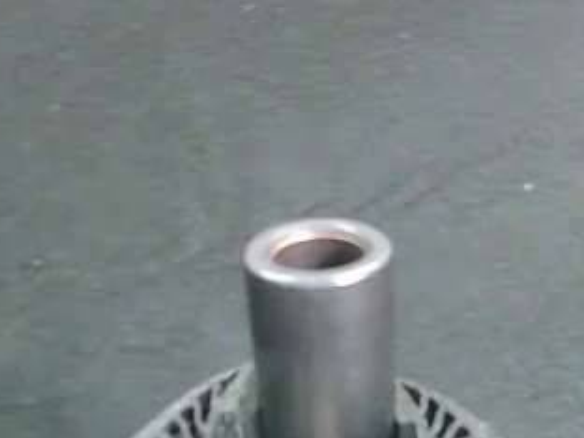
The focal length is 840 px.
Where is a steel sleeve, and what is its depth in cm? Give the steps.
Location: (319, 349)
Endpoints: (255, 367), (393, 361)
Size in the image = √((393 − 255)² + (367 − 361)²) = 138 px
Physical size ≈ 1.9 cm
Distance = focal length × physical size ÷ size in the image = 840 × 1.9 ÷ 138 = 11.6 cm
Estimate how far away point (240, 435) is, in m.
0.118
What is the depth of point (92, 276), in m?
0.209
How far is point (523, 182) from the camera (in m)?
0.240
